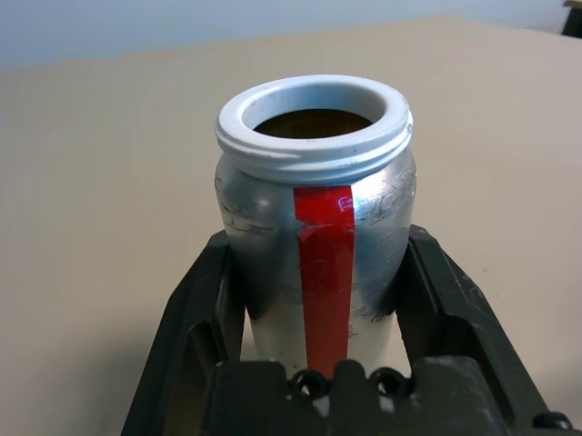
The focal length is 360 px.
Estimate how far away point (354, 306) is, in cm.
9.4
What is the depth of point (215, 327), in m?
0.079
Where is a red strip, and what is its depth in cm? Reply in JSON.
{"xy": [324, 209], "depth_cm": 7.7}
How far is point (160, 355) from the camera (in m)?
0.071
